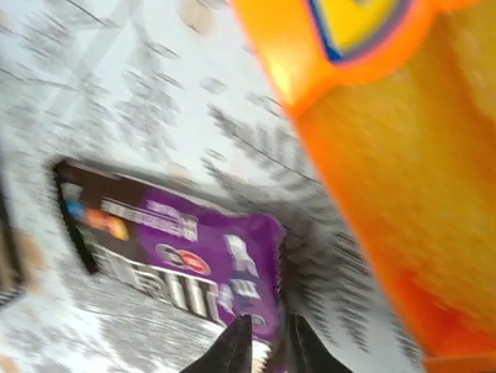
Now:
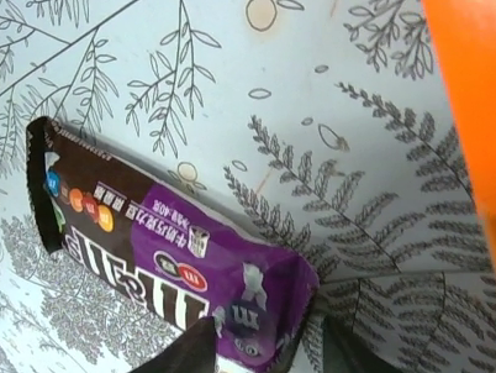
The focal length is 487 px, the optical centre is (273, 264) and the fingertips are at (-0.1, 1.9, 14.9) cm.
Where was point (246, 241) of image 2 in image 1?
[227, 217]
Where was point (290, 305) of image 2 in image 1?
[274, 266]
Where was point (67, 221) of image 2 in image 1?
[95, 240]
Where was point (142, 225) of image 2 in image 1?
[145, 225]
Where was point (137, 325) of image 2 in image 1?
[176, 330]
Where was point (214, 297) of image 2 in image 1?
[217, 276]
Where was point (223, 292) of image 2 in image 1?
[222, 269]
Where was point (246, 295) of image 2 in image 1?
[239, 266]
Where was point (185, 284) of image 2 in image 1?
[192, 271]
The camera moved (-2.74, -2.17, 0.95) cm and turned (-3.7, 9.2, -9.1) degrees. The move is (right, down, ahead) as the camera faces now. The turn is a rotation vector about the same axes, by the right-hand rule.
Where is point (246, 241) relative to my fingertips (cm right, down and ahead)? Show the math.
In image 1: (227, 217)
Lens distortion: small
Without the rotation = (227, 217) rotated by (3.7, -9.2, 9.1) degrees = (157, 170)
Disparity in x = 157 − 246 = -89 px
Pixels from centre = 157 − 273 = -116 px
Depth = (focal length × move right − pixels from centre × move ahead) / disparity = (487 × (-2.74) − (-116) × 0.95) / (-89) = (-1334.38 − (-110.2)) / (-89) = -1224.18 / (-89) = 13.8 cm
Right of the camera = (x − centre x) × depth / focal length = (246 − 273) × 13.8 / 487 = -0.8 cm
Down from the camera = (y − centre y) × depth / focal length = (241 − 264) × 13.8 / 487 = -0.7 cm
Offset = (right, down, depth) − fingertips = (-0.8, -0.7, 13.8) − (-0.1, 1.9, 14.9) = (-0.7, -2.6, -1.1) cm
Between the fingers? no
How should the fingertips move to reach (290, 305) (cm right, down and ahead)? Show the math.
In image 1: (274, 266)
Lens distortion: small
Without the rotation = (274, 266) rotated by (3.7, -9.2, 9.1) degrees = (198, 228)
Disparity in x = 198 − 290 = -92 px
Pixels from centre = 198 − 273 = -75 px
Depth = (focal length × move right − pixels from centre × move ahead) / disparity = (487 × (-2.74) − (-75) × 0.95) / (-92) = (-1334.38 − (-71.25)) / (-92) = -1263.13 / (-92) = 13.7 cm
Right of the camera = (x − centre x) × depth / focal length = (290 − 273) × 13.7 / 487 = 0.5 cm
Down from the camera = (y − centre y) × depth / focal length = (305 − 264) × 13.7 / 487 = 1.2 cm
Offset = (right, down, depth) − fingertips = (0.5, 1.2, 13.7) − (-0.1, 1.9, 14.9) = (0.6, -0.7, -1.2) cm
Between the fingers? maybe
